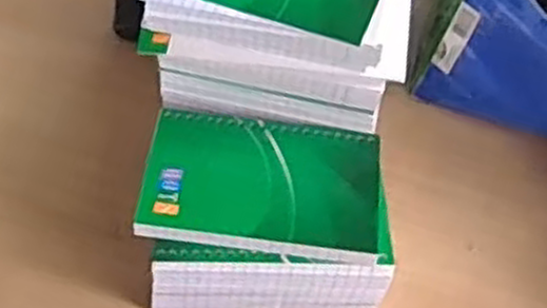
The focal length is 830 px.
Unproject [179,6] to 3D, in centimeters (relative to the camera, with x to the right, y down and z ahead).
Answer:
(-5.1, -8.0, 44.7)

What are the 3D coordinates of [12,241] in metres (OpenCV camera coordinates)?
(-0.164, 0.054, 0.522)

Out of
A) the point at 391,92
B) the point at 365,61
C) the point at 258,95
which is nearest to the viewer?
the point at 365,61

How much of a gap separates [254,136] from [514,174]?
7.72 inches

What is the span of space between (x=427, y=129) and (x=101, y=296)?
0.828 ft

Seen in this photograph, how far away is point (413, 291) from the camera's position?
20.55 inches

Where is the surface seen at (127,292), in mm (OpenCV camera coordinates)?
(-87, 82, 501)

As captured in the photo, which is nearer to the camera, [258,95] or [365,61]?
[365,61]

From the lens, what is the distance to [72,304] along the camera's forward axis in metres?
0.50

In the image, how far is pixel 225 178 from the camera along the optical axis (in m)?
0.46

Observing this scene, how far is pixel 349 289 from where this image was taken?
1.557ft

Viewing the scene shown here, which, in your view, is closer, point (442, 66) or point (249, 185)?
point (249, 185)

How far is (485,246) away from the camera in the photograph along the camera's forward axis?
1.771 ft

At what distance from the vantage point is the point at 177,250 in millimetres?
449

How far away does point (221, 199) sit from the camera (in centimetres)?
45.8

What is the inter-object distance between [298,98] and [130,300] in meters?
0.15

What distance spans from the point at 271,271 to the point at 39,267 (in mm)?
151

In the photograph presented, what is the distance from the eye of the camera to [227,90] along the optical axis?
0.50 m

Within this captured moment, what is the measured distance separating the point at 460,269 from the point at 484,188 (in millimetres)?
66

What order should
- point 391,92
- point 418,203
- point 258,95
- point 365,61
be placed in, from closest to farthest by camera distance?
point 365,61 < point 258,95 < point 418,203 < point 391,92

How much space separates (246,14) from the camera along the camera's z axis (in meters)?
0.44
